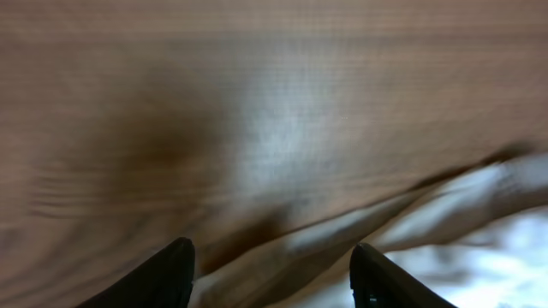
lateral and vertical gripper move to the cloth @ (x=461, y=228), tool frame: right: 0.116 metres, then down: 0.044 metres
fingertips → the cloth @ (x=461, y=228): 0.139 metres
